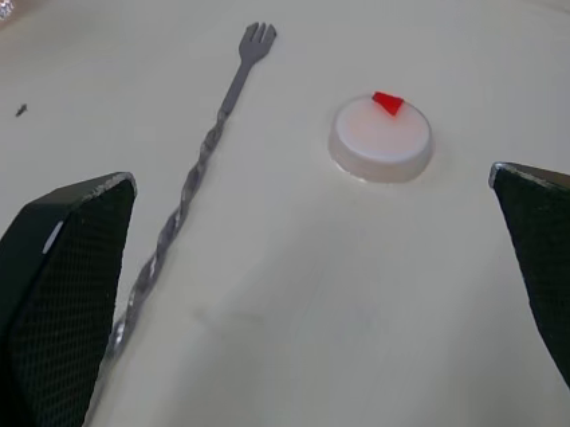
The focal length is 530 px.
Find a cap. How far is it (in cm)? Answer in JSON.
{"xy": [378, 136], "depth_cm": 19.3}
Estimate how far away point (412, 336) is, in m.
0.14
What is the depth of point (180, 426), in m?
0.13
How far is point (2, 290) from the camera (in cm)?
6.1
